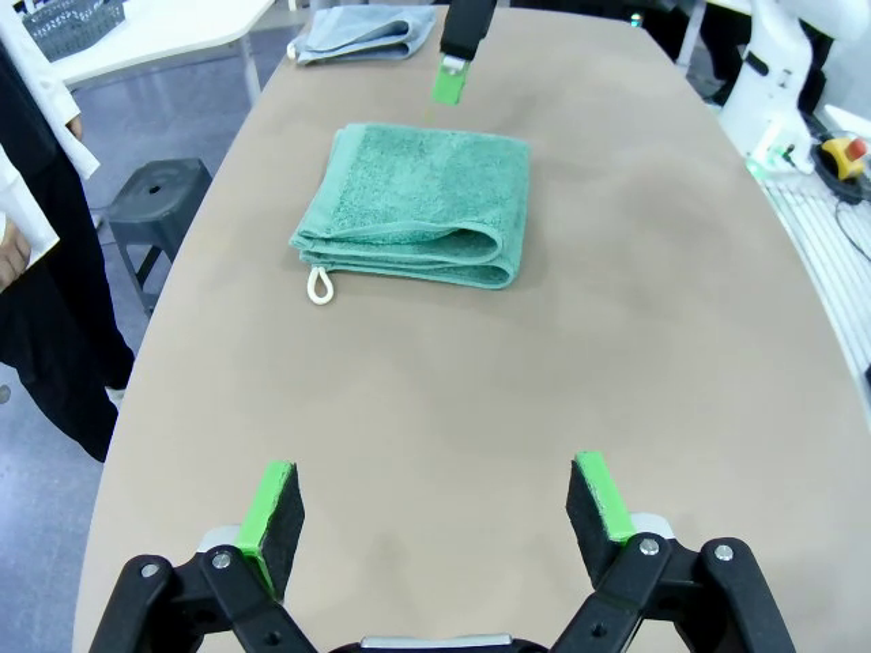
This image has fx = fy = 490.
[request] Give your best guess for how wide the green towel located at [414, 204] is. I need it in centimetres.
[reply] approx. 17.4 centimetres
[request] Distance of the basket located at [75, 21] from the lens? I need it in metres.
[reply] approx. 0.742 metres
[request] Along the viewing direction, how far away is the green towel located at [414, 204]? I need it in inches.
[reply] approx. 15.2 inches
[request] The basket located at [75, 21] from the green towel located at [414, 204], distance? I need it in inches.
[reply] approx. 42.6 inches
